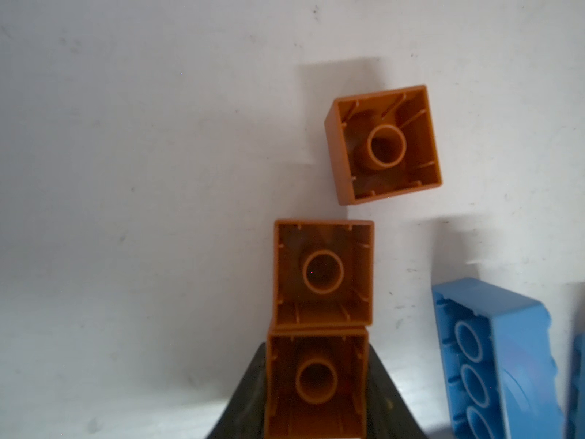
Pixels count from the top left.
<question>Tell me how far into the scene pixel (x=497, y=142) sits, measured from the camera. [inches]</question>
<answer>Approx. 3.9 in</answer>
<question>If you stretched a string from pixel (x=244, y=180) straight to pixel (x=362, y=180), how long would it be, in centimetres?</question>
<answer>Approx. 4.7 cm</answer>
